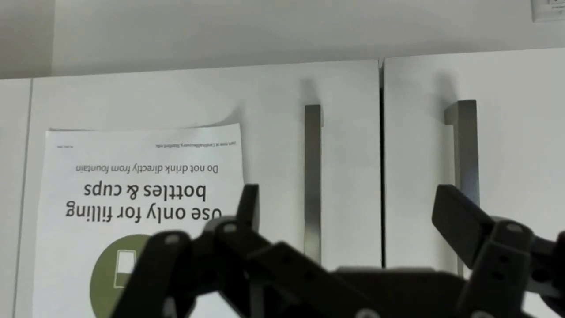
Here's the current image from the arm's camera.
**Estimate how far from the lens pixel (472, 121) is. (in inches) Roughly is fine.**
9 in

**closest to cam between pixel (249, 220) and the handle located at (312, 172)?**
pixel (249, 220)

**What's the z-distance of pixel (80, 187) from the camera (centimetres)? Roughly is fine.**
31 cm

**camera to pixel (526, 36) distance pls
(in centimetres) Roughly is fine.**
56 cm

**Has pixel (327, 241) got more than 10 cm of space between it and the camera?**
yes

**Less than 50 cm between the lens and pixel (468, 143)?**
yes

